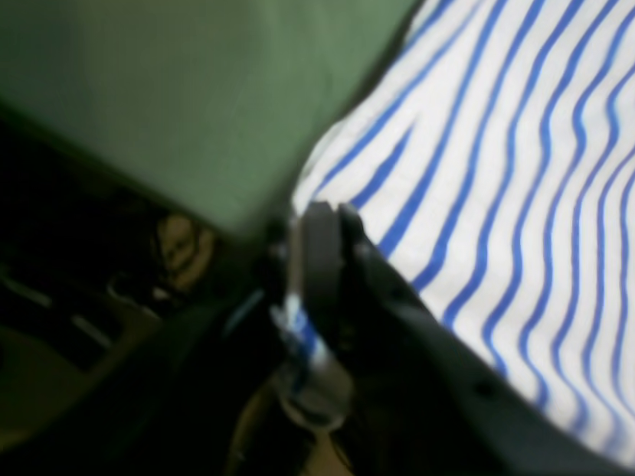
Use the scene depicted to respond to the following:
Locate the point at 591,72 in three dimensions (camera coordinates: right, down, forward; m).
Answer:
(0.139, -0.084, 0.218)

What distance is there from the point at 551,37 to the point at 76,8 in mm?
220

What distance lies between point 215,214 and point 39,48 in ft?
0.326

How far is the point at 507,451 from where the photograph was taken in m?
0.053

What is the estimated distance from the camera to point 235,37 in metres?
0.193

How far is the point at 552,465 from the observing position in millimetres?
52

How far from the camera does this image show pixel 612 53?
0.220 m

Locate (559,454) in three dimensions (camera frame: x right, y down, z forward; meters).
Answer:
(0.031, 0.028, 0.053)

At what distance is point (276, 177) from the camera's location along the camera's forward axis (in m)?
0.198

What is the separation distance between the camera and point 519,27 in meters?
0.207

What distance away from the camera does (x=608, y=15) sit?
22.0cm

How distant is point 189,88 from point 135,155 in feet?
0.127

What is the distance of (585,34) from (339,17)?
125 millimetres

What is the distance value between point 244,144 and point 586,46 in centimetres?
17.9

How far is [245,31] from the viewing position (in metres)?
0.194

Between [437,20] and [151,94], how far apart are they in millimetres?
138

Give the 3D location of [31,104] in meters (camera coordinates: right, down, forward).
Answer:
(-0.120, -0.056, 0.172)

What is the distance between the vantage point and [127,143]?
182 millimetres
